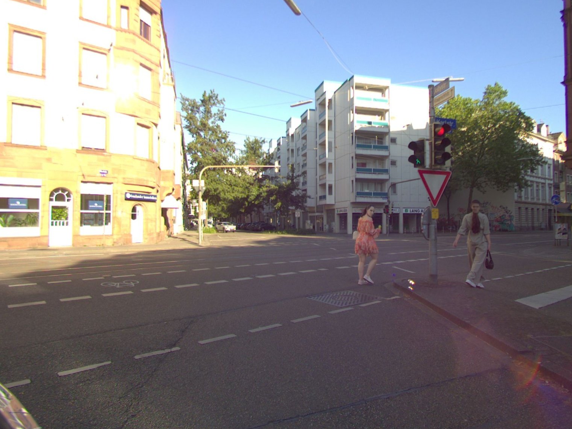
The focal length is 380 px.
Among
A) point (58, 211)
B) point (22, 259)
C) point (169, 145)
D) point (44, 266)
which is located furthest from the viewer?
point (169, 145)

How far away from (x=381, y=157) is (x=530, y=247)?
2495 centimetres

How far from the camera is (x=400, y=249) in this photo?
20.2 metres

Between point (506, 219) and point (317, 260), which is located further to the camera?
point (506, 219)

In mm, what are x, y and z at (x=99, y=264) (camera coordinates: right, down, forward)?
(-6571, 1702, 13569)

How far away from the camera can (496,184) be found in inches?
1977

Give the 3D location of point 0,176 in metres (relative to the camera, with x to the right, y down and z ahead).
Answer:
(-13.76, -1.77, 18.74)

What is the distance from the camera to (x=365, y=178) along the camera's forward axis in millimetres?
43690

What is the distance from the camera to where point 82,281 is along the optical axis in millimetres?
9088

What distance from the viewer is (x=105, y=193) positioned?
856 inches

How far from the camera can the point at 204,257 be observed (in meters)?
16.0

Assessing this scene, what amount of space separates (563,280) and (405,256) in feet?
21.5

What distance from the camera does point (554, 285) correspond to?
27.3 feet

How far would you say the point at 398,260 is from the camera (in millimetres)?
13939

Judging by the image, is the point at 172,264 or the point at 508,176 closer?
the point at 172,264

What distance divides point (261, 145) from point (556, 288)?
68.1m

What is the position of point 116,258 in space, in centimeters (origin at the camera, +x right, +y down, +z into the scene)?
(-710, 178, 1609)

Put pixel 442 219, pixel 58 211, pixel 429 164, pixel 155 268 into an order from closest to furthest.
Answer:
pixel 155 268
pixel 58 211
pixel 429 164
pixel 442 219

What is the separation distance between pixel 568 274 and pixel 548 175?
62667 mm

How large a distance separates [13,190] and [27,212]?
4.07 feet

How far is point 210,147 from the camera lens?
5386 cm

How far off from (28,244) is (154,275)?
13213 millimetres
